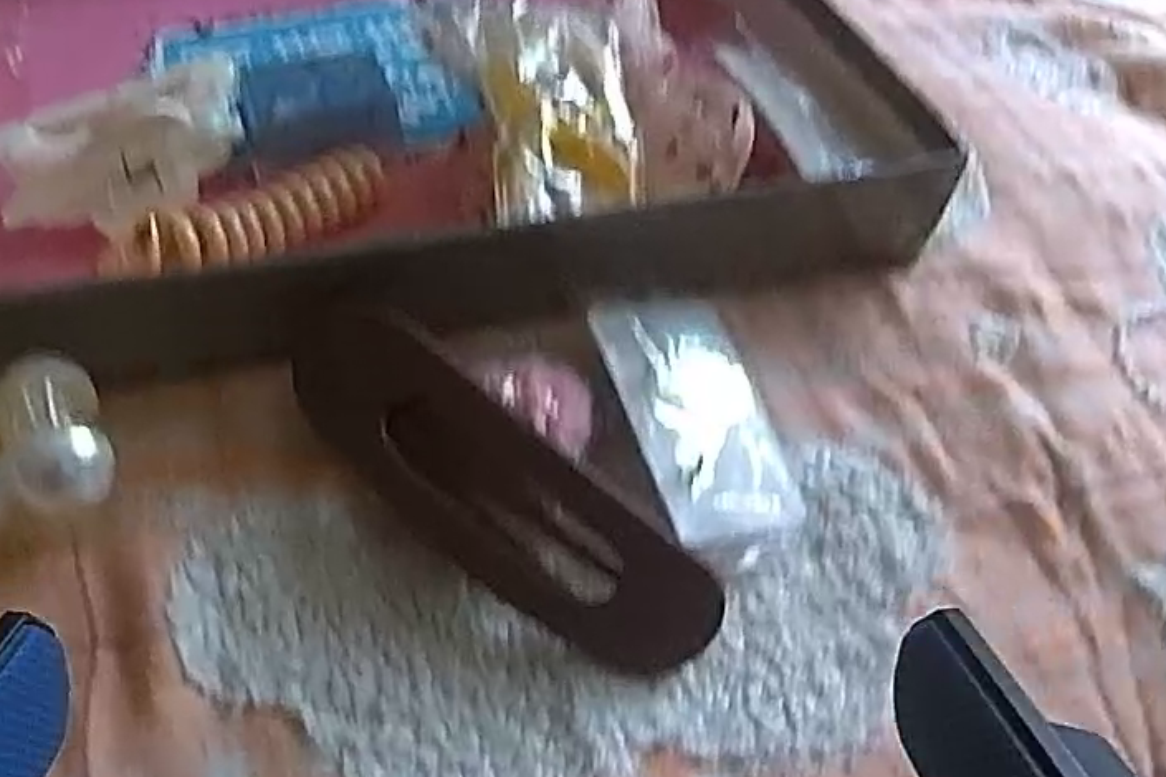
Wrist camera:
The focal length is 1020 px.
Prompt: In which direction, left or right, would the shallow tray at pixel (874, 227) travel across the frame if it were brought toward the middle?
Response: Left.

Prompt: If a hook dragged the shallow tray at pixel (874, 227) horizontally until it reached the nearer side edge of the picture, would it move left or right?
Response: Right.

